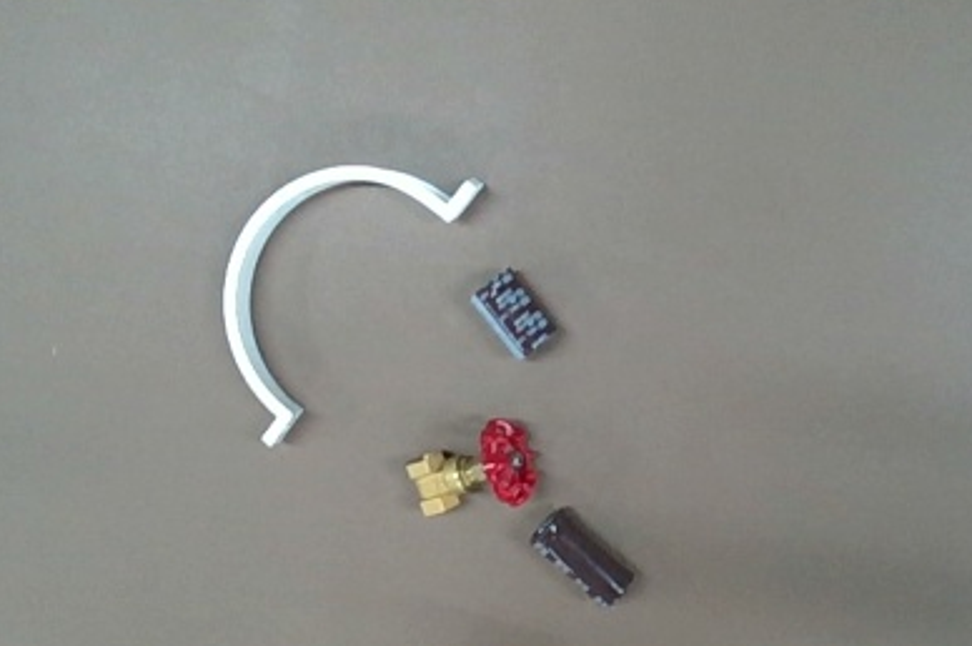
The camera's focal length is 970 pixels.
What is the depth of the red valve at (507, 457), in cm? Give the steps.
True size ≈ 5.2 cm
Edge pixels: (494, 418), (523, 504)
Size in pixels = √((523 - 494)² + (504 - 418)²) = 91 px
Depth = focal length · true size / size in pixels = 970 · 5.2 / 91 = 55.4 cm
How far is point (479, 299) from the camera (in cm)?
55.6
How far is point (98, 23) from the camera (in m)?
0.570
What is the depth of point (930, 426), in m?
0.570
